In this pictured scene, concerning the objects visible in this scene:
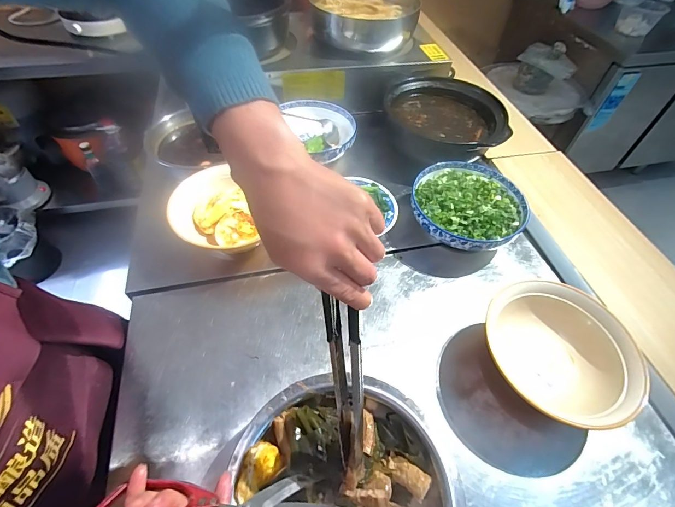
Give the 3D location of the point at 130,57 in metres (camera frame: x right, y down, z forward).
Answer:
(-0.710, -0.675, 1.196)

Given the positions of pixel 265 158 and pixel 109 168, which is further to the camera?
pixel 109 168

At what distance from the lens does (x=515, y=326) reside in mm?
556

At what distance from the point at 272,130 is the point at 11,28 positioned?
1675 millimetres

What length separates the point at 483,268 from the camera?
26.26 inches

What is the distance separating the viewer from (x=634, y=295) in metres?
0.622

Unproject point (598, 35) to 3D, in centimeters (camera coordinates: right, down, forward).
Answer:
(102.8, -86.0, 137.0)

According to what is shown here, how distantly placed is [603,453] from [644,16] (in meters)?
1.560

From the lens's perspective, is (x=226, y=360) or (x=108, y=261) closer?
(x=226, y=360)

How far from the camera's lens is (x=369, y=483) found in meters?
0.418

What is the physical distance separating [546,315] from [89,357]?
2.230 feet

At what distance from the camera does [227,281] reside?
63.3 cm

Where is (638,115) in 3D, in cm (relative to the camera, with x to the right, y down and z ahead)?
(124.2, -57.0, 144.3)

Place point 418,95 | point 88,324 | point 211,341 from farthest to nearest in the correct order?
point 418,95 > point 211,341 > point 88,324

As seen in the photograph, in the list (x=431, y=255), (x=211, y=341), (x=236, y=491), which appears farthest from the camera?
(x=431, y=255)

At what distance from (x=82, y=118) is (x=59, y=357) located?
4.657 ft

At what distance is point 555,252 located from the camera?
2.220 feet

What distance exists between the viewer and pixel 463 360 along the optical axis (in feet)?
1.837

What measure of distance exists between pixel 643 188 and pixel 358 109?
1.890m

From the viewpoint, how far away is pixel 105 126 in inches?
50.54

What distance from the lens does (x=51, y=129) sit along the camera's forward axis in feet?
4.757

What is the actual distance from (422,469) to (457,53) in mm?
1201

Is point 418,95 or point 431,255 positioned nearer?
point 431,255
